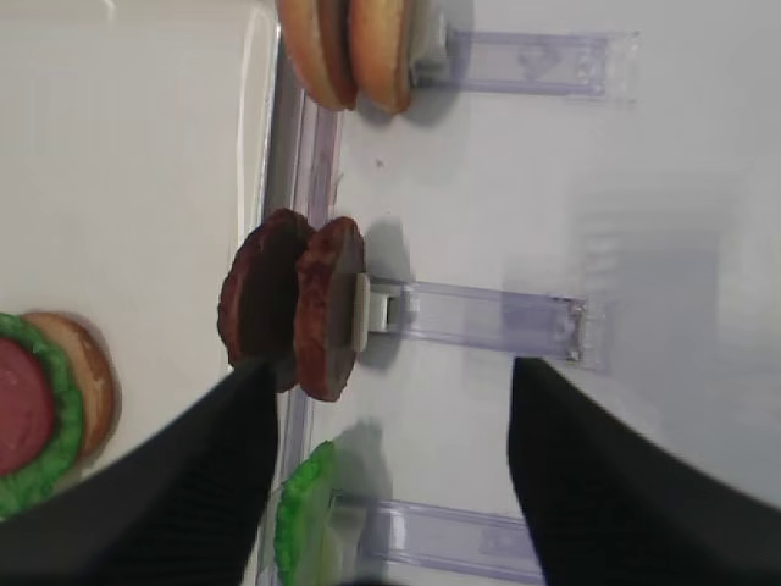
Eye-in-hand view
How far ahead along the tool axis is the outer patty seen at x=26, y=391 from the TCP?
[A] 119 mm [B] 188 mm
B

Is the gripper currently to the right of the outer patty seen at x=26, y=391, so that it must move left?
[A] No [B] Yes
B

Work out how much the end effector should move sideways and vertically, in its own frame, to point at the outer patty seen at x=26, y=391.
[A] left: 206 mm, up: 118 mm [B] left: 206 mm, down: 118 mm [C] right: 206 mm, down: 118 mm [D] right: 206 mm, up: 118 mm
B

